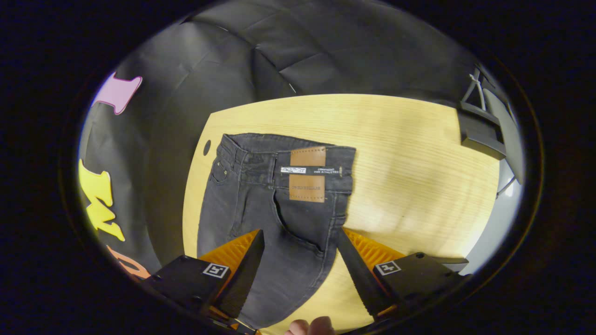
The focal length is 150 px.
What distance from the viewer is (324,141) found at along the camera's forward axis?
0.624 ft

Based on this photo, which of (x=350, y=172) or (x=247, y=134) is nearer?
(x=350, y=172)

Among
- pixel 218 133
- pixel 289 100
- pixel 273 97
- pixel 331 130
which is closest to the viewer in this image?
pixel 331 130

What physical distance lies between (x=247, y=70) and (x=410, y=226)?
0.722 meters

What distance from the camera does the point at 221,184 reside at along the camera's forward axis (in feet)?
0.936

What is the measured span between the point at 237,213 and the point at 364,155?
0.736 ft

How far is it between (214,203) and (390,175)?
0.335 m

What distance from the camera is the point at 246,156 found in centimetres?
24.8

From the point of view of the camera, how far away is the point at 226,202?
0.262 m

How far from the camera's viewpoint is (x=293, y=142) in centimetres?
20.7

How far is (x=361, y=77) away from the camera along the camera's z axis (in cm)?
60.1

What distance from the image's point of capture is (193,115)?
1.360 feet

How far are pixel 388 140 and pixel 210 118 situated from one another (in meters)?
0.558

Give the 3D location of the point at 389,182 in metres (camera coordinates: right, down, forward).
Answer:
(0.096, 0.014, 0.139)

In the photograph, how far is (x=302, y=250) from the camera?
16.2 centimetres

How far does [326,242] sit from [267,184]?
0.120m

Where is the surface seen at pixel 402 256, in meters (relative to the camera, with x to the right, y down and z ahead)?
(0.076, 0.072, 0.074)

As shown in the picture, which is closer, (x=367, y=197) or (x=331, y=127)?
(x=367, y=197)

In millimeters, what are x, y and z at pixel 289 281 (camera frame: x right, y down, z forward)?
(-14, 176, 157)

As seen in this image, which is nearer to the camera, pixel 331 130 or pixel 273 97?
pixel 331 130

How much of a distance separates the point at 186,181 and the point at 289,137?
49.3 centimetres

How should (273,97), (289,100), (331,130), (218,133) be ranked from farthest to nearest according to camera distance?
(273,97) → (218,133) → (289,100) → (331,130)

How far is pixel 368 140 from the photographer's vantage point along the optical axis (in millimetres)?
159
